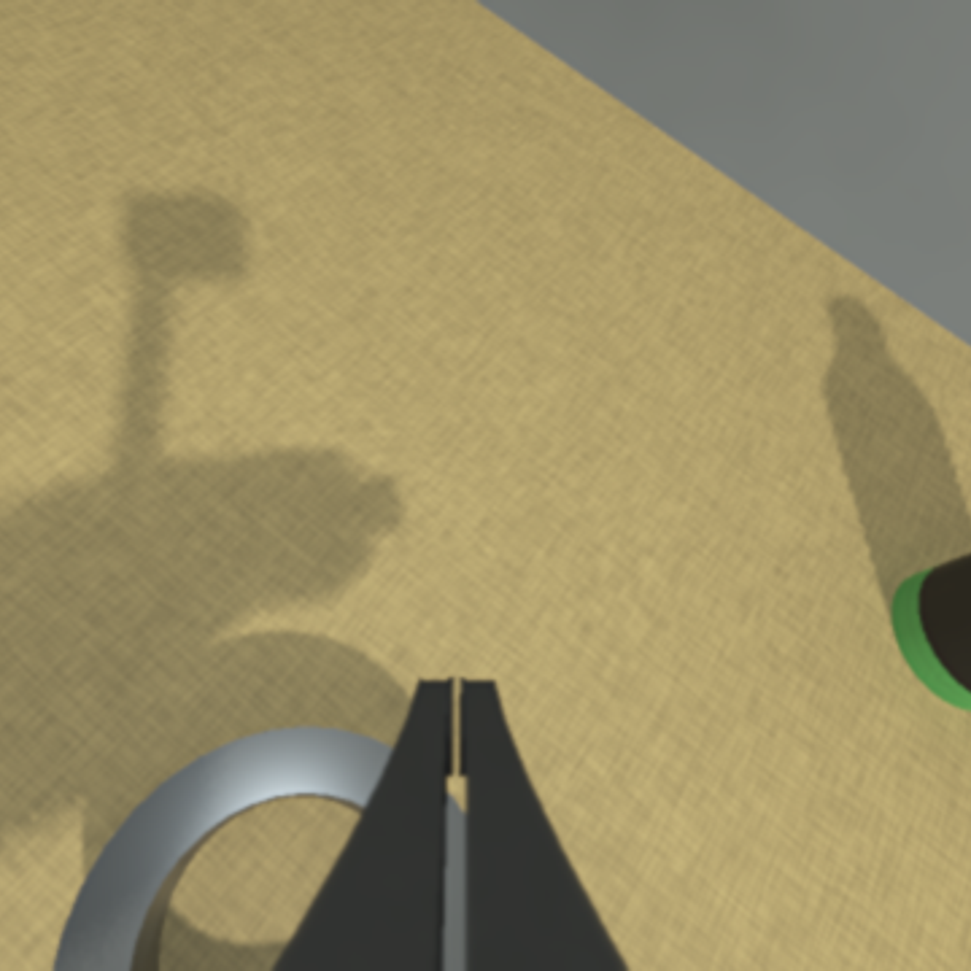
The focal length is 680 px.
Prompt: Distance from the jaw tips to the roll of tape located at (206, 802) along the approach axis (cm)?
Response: 3.1 cm.

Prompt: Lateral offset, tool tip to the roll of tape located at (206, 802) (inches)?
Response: 2.6 in to the left.

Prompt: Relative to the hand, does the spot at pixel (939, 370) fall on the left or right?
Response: Right.

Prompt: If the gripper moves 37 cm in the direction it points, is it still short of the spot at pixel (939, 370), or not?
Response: No.

